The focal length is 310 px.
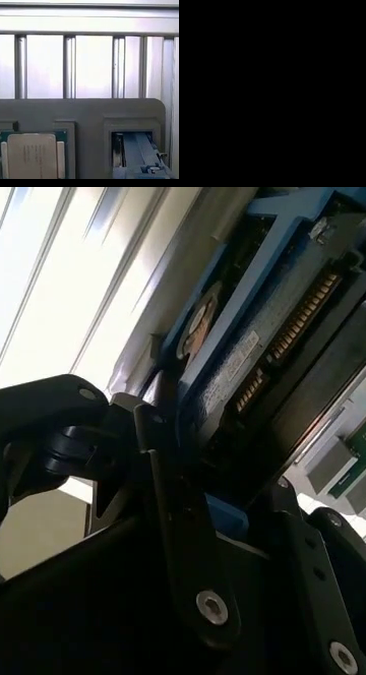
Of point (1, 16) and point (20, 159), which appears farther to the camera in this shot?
point (1, 16)

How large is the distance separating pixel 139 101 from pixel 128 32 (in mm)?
55

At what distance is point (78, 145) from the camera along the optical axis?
0.241m

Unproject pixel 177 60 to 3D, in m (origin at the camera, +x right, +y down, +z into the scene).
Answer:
(0.070, -0.023, 0.246)

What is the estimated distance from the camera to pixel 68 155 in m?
0.233

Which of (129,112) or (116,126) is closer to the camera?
(116,126)

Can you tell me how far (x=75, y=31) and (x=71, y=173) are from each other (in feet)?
0.362

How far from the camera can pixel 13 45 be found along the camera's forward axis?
0.831 ft

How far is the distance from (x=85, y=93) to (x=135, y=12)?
0.076m

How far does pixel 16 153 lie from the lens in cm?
23.1

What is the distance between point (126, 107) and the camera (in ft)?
0.787

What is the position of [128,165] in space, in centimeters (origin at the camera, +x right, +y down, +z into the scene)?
(1.8, 3.6, 14.2)

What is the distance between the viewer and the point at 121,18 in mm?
247

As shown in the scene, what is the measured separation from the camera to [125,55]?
0.248m

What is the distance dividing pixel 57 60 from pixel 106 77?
4.1 centimetres

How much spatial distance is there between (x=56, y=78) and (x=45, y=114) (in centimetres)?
3.0

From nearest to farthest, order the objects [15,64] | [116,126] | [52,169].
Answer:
1. [116,126]
2. [52,169]
3. [15,64]

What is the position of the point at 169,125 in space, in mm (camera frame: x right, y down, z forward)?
(65, 30, 247)

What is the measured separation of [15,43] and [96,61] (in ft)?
0.218

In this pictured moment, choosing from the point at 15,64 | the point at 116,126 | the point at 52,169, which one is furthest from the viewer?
the point at 15,64

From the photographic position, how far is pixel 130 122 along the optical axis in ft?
0.711

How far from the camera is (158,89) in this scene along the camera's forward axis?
24.7cm

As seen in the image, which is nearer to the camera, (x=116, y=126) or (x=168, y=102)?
(x=116, y=126)
